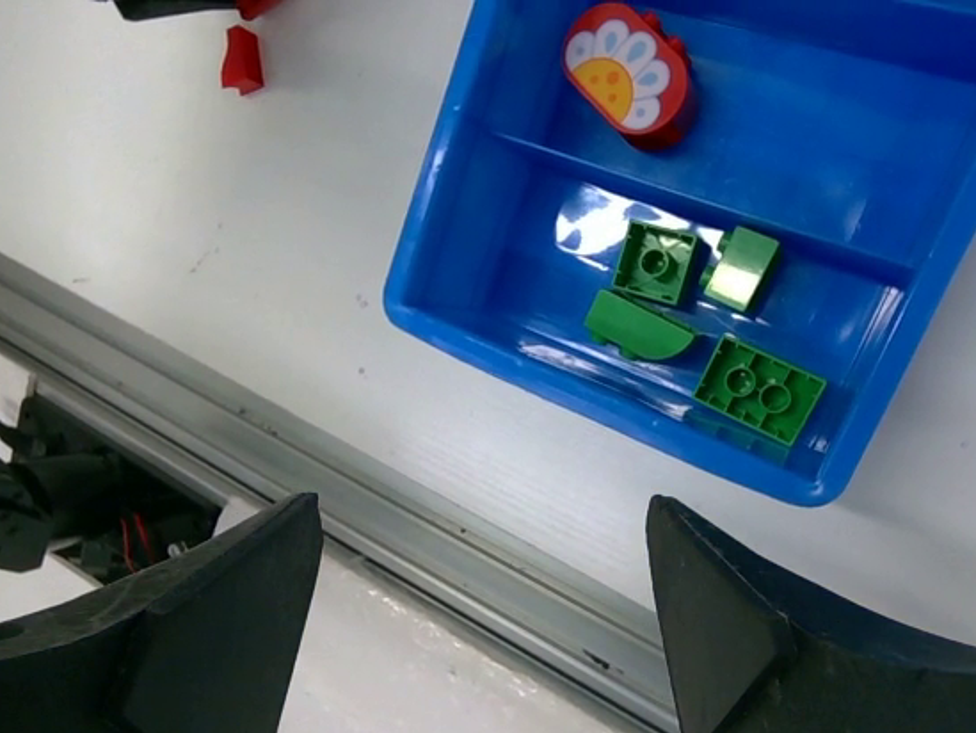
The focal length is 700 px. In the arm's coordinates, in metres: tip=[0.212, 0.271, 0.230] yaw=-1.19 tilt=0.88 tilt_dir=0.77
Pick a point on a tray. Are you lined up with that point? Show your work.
Tray: pixel (857, 132)
Where the gripper would land if it went straight down: (636, 449)
Offset right in the image ≈ 0.074 m
Offset up in the image ≈ 0.131 m
Image right, in the arm's axes = (cos(yaw), sin(yaw)) = (cos(-1.19), sin(-1.19)) = (0.372, -0.928)
Image up, in the arm's axes = (-sin(yaw), cos(yaw)) = (0.928, 0.372)
Move = offset right × image right + offset up × image up = 0.074 × (0.372, -0.928) + 0.131 × (0.928, 0.372) = (0.149, -0.020) m
New position = tip + move = (0.212, 0.271) + (0.149, -0.020) = (0.361, 0.251) m
Length of the move = √(0.149² + (-0.020)²) = 0.150 m
Lined up (within 0.02 m)? 0.150 ≥ 0.02, so no
